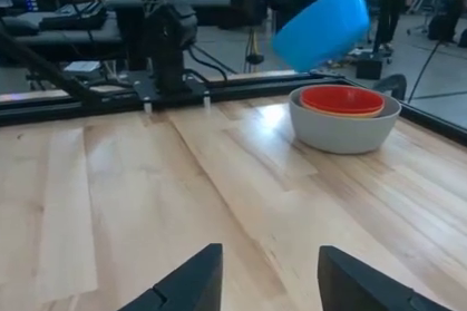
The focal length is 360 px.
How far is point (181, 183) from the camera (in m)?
0.433
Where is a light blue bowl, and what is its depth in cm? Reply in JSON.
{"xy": [314, 39], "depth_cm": 38.4}
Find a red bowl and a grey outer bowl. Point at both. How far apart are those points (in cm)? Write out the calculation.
Red bowl: pixel (343, 99), depth ≈ 55.6 cm
Grey outer bowl: pixel (337, 134), depth ≈ 48.4 cm
Difference in the image plane ≈ 7.2 cm
Depth difference = 55.6 − 48.4 = 7.2 cm
Distance = √(difference in the image plane² + depth difference²) = √(7.2² + 7.2²) = 10.2 cm
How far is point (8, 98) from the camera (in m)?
0.630
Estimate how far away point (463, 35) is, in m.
5.137
